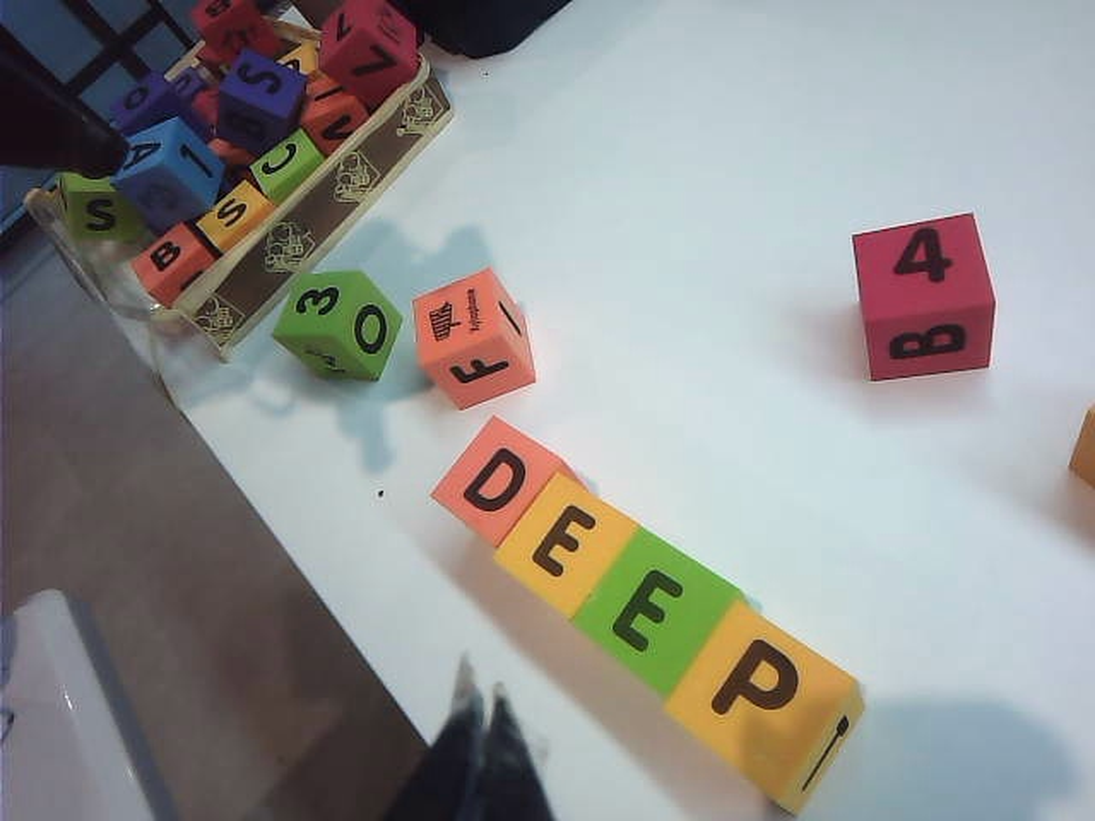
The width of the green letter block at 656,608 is 4.9 centimeters.
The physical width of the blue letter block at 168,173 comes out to 7.4 centimeters.
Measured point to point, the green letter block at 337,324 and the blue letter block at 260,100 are 22.8 centimeters apart.
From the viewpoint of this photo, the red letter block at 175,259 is 57.7 centimeters away.
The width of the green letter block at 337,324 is 6.9 centimeters.
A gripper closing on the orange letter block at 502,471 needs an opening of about 5.0 centimeters.
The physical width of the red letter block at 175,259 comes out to 5.2 centimeters.
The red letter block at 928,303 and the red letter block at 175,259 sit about 50.8 centimeters from each other.
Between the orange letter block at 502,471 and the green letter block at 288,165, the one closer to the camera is the orange letter block.
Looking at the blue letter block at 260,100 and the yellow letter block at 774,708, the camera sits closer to the yellow letter block.
